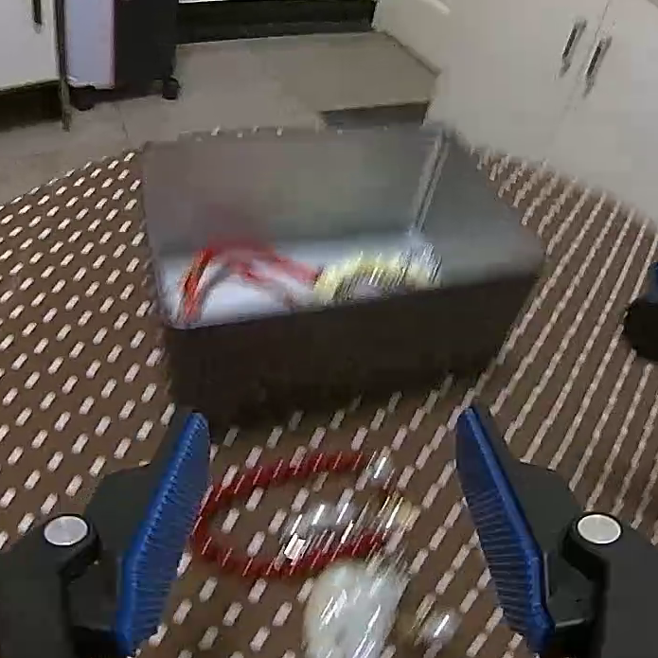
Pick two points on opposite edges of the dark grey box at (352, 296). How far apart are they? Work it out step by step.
Physical span ≈ 11.3 cm
Edge pixels: (325, 127), (369, 395)
Span in the image = √((369 − 325)² + (395 − 127)²) = 272 px
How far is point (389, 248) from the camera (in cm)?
29.6
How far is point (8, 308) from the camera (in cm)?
23.1
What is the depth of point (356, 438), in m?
0.220
